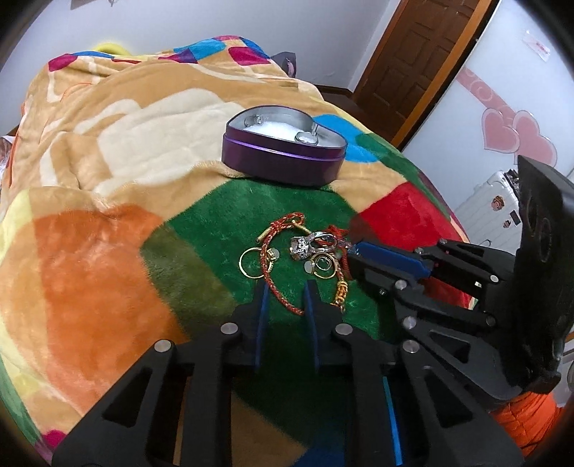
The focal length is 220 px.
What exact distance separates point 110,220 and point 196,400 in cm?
13.1

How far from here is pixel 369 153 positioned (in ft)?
0.769

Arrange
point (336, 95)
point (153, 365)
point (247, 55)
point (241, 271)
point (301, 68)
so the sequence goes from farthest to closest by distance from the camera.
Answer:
point (336, 95)
point (301, 68)
point (247, 55)
point (241, 271)
point (153, 365)

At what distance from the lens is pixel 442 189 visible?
927mm

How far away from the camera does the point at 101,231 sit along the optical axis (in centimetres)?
10.8

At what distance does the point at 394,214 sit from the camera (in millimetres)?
179

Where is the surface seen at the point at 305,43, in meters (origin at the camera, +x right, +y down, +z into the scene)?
(0.135, -1.402, 1.196)

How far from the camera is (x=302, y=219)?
15.4 centimetres

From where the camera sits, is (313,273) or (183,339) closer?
(183,339)

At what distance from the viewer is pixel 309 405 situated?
3.27 inches

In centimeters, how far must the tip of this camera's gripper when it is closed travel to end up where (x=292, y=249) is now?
2.5

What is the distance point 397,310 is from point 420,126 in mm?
1189

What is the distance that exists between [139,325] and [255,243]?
0.084m

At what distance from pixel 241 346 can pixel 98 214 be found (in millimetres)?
130

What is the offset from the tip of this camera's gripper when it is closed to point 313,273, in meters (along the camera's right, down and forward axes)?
(0.016, -0.009, 0.002)

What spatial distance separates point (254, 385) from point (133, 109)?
0.284 metres

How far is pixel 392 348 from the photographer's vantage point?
68mm

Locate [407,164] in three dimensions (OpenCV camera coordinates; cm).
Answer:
(17.4, -9.7, 27.5)

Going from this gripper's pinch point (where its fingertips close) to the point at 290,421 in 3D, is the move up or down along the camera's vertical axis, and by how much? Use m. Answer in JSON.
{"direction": "down", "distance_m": 0.054}

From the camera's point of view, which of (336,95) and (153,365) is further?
(336,95)

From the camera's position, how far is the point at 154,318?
0.268 ft

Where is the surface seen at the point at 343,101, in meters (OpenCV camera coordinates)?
(0.519, -1.199, 1.745)

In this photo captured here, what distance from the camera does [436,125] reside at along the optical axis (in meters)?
0.830

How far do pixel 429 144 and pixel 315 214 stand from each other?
1121 mm

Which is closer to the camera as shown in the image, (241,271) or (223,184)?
(241,271)

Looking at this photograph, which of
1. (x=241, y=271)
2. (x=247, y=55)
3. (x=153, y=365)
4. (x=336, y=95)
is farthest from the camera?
(x=336, y=95)

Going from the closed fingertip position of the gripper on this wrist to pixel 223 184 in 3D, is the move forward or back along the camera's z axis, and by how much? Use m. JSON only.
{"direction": "forward", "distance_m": 0.028}
